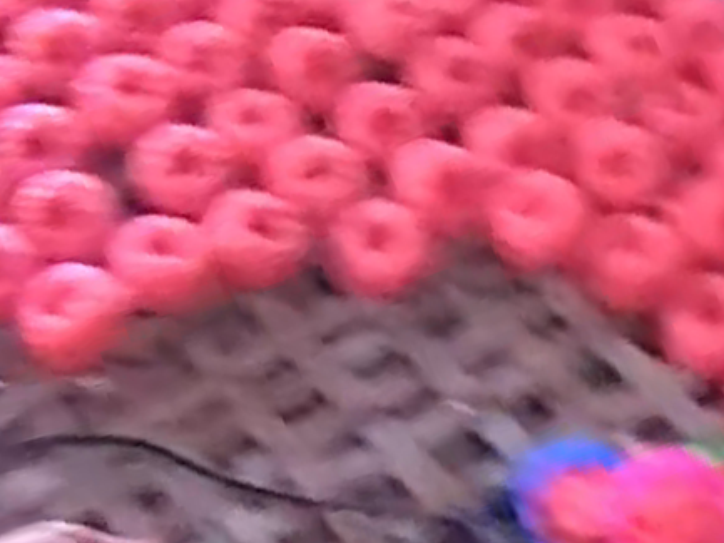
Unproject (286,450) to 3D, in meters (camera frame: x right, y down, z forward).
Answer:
(-0.037, 0.087, 0.621)

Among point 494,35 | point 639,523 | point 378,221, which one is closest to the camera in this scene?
point 639,523

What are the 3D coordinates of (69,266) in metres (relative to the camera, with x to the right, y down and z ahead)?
(-0.146, -0.003, 0.630)

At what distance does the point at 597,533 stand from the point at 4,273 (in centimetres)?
31.4

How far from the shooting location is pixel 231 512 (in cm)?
60.3

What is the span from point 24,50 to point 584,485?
0.381 m

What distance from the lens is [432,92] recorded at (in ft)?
2.360

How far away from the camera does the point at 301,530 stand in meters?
0.599

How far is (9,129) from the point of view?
676 mm

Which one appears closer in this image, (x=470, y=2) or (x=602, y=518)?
(x=602, y=518)

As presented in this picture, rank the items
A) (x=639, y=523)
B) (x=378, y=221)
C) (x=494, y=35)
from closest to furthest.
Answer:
1. (x=639, y=523)
2. (x=378, y=221)
3. (x=494, y=35)

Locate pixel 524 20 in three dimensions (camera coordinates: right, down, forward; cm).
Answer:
(9.7, -15.0, 76.5)

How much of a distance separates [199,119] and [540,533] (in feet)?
0.942

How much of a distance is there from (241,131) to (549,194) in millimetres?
169

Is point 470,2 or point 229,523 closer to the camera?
point 229,523

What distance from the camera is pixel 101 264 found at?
2.120ft

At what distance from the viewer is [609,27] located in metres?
0.772

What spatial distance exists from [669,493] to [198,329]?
0.798 feet

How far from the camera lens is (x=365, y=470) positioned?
24.35 inches

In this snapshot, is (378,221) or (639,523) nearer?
(639,523)

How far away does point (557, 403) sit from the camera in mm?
654

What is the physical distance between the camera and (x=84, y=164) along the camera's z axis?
670 mm

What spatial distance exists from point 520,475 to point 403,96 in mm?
234
